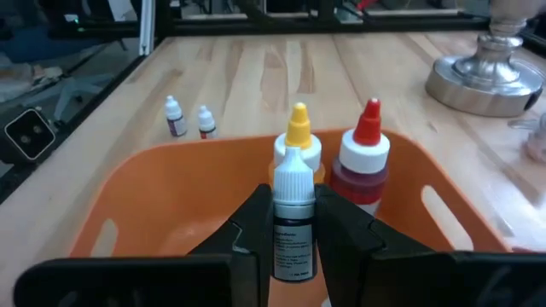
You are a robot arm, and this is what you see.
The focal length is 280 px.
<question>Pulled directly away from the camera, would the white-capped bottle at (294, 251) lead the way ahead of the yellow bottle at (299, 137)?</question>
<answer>No.</answer>
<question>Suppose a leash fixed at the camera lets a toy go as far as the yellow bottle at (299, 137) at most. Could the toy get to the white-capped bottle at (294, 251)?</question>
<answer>Yes.</answer>
